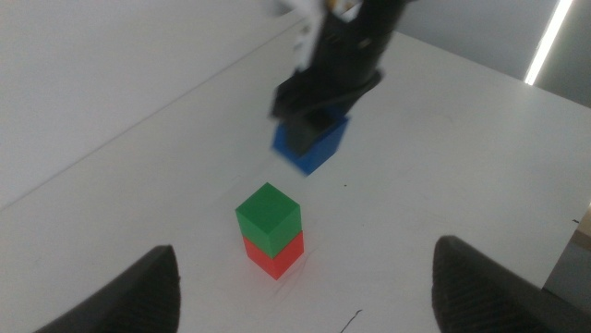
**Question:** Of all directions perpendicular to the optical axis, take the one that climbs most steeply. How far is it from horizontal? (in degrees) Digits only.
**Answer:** 42

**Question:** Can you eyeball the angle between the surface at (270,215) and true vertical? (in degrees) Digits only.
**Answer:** 86

